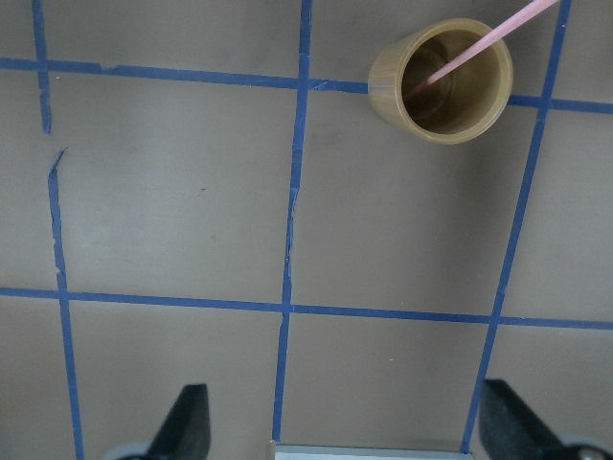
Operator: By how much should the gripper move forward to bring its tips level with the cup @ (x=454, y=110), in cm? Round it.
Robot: 24 centimeters
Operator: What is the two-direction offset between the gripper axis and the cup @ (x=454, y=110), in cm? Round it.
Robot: right 11 centimeters, then up 14 centimeters
